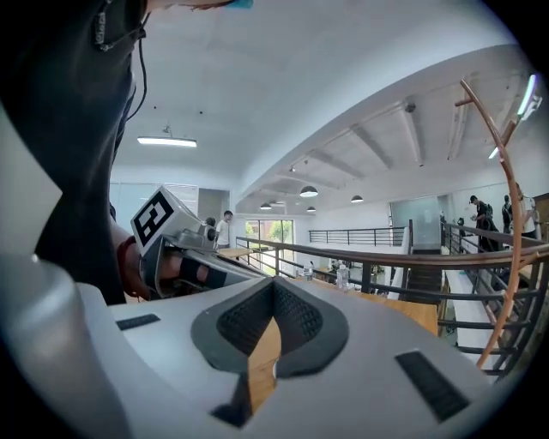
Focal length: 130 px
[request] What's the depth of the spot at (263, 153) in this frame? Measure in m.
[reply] 2.2 metres
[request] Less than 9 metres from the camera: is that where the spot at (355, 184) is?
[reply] yes
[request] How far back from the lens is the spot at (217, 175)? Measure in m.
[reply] 3.3 metres
